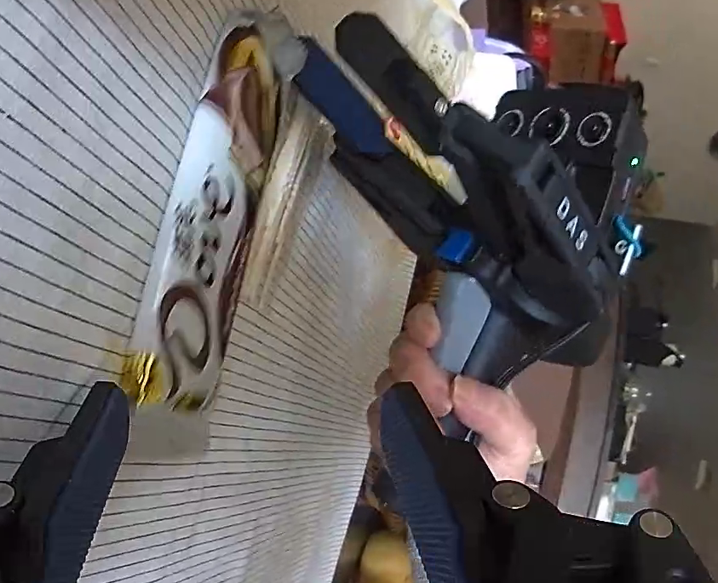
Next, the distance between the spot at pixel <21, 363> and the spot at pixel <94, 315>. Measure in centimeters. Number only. 2.4
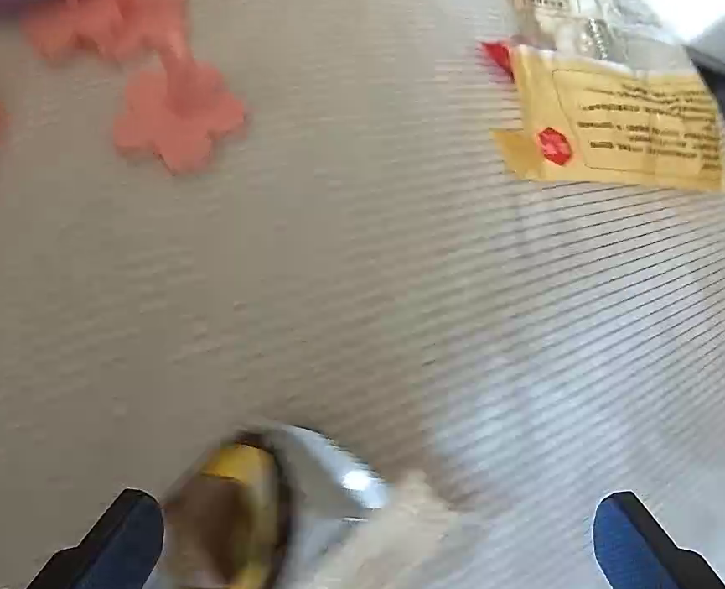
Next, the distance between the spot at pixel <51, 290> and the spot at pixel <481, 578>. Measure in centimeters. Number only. 20.5
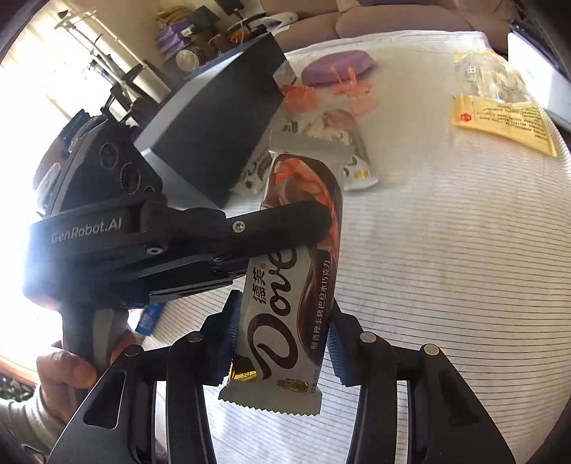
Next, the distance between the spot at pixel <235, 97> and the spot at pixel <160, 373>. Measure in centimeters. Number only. 29.9
